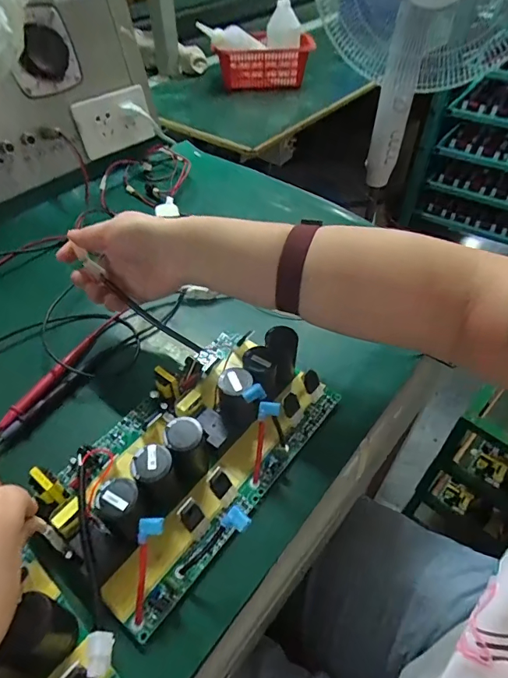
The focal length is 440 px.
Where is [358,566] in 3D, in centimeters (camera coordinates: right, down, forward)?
(11.9, 25.7, 49.3)

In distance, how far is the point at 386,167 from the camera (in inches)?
36.15

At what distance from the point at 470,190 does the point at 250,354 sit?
1178 millimetres

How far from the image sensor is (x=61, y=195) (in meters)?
0.607

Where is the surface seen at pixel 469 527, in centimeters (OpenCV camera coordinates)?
(45.1, 39.4, 91.2)

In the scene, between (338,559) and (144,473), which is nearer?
(144,473)

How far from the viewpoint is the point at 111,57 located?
59.9 centimetres

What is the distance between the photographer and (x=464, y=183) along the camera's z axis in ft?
4.101

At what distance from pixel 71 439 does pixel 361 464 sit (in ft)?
0.842

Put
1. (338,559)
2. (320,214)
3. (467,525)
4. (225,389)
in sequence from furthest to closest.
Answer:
(467,525) → (320,214) → (338,559) → (225,389)

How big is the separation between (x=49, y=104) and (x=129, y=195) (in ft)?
0.471

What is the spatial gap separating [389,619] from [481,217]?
121.4 centimetres

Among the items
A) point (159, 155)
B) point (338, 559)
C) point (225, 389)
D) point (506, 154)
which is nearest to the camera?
point (225, 389)

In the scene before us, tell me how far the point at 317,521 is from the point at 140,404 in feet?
0.610

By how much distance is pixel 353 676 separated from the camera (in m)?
0.446

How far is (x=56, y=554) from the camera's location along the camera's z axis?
0.307 meters

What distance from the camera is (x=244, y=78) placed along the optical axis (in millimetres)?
870

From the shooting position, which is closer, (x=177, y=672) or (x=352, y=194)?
(x=177, y=672)

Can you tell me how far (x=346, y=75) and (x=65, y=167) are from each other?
0.506m

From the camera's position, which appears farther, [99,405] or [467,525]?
[467,525]

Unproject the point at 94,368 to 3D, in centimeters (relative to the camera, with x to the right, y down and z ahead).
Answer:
(-15.4, 2.8, 42.0)

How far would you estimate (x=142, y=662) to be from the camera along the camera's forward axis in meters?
0.271

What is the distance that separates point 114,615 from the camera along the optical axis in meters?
0.285
